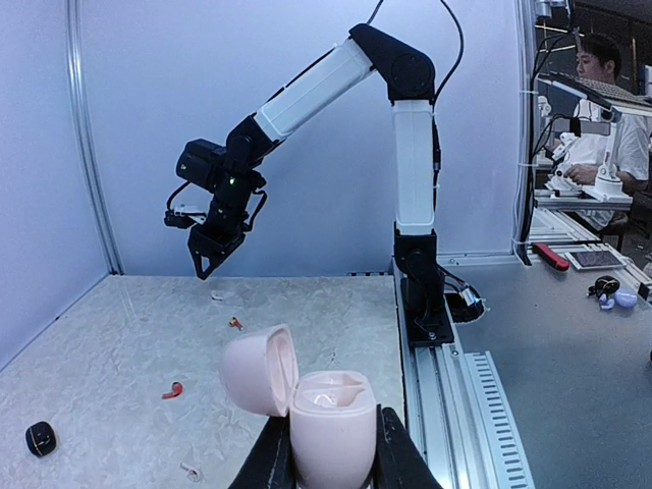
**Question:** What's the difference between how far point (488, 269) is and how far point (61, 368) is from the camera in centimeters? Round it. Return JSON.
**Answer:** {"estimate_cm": 22}

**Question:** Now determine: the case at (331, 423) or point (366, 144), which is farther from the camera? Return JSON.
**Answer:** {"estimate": "point (366, 144)"}

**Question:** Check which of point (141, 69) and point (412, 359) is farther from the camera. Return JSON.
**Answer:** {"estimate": "point (141, 69)"}

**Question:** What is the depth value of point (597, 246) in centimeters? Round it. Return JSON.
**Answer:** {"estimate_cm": 74}

